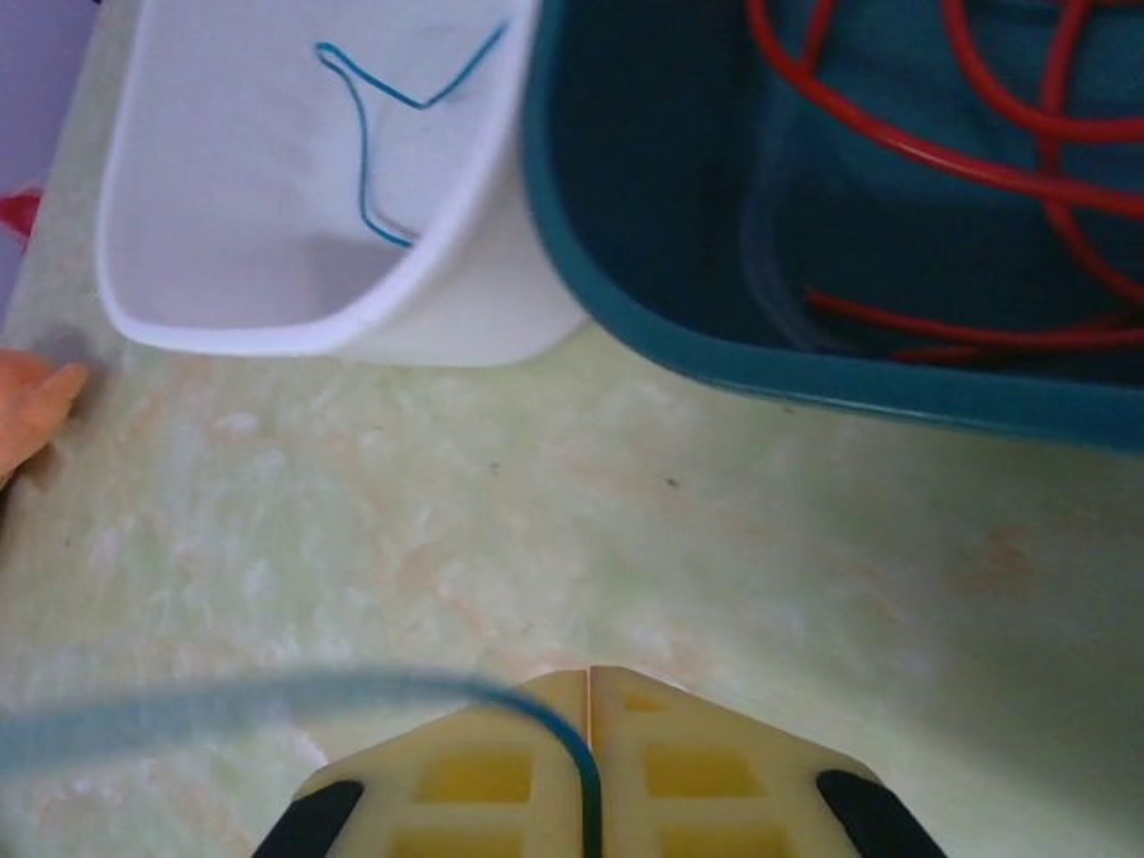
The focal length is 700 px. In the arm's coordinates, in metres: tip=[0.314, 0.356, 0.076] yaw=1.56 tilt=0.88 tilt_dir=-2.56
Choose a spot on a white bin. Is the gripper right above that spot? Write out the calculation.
White bin: pixel (236, 249)
Spot straight below the gripper: (757, 670)
Offset right in the picture ~ -0.149 m
Offset up in the picture ~ 0.128 m
Picture right, in the arm's axes = (cos(yaw), sin(yaw)) = (cos(1.56), sin(1.56)) = (0.011, 1.000)
Picture up, in the arm's axes = (-sin(yaw), cos(yaw)) = (-1.000, 0.011)
Move = offset right * picture right + offset up * picture up = -0.149 * (0.011, 1.000) + 0.128 * (-1.000, 0.011) = (-0.130, -0.148) m
Target = tip + move = (0.314, 0.356) + (-0.130, -0.148) = (0.184, 0.208) m
Distance to move = sqrt((-0.130)**2 + (-0.148)**2) = 0.197 m
Lined up (within 0.02 m)? 0.197 >= 0.02, so no
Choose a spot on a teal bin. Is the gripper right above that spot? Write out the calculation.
Teal bin: pixel (692, 192)
Spot straight below the gripper: (757, 670)
Offset right in the picture ~ 0.006 m, ignoring height (the point only appears left of the landing spot because of the viewpoint)
Offset up in the picture ~ 0.092 m
Picture right, in the arm's axes = (cos(yaw), sin(yaw)) = (cos(1.56), sin(1.56)) = (0.011, 1.000)
Picture up, in the arm's axes = (-sin(yaw), cos(yaw)) = (-1.000, 0.011)
Move = offset right * picture right + offset up * picture up = 0.006 * (0.011, 1.000) + 0.092 * (-1.000, 0.011) = (-0.092, 0.007) m
Target = tip + move = (0.314, 0.356) + (-0.092, 0.007) = (0.222, 0.363) m
Distance to move = sqrt((-0.092)**2 + 0.007**2) = 0.092 m
Lined up (within 0.02 m)? 0.092 >= 0.02, so no
